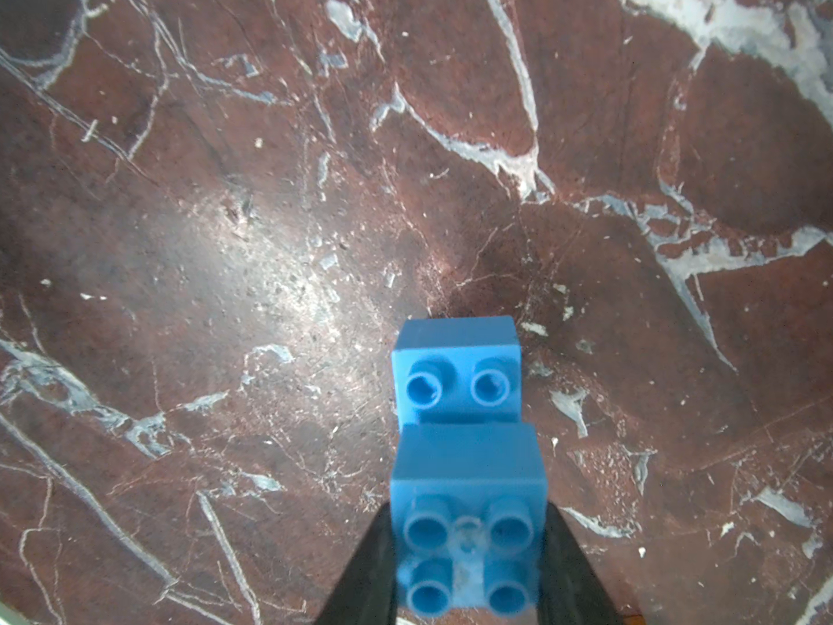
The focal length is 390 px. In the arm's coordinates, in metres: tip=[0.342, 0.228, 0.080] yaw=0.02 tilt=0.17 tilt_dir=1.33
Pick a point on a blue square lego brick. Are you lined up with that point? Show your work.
Blue square lego brick: at (457, 357)
Going straight down, the gripper lands at: (467, 521)
Gap right in the image ≈ -0.002 m
Gap up in the image ≈ 0.036 m
Image right, in the arm's axes = (cos(yaw), sin(yaw)) = (cos(0.02), sin(0.02)) = (1.000, 0.020)
Image up, in the arm's axes = (-sin(yaw), cos(yaw)) = (-0.020, 1.000)
Move = gap right × image right + gap up × image up = -0.002 × (1.000, 0.020) + 0.036 × (-0.020, 1.000) = (-0.003, 0.036) m
New position = tip + move = (0.342, 0.228) + (-0.003, 0.036) = (0.339, 0.264) m
Length of the move = √((-0.003)² + 0.036²) = 0.036 m
Lined up (within 0.02 m)? 0.036 ≥ 0.02, so no
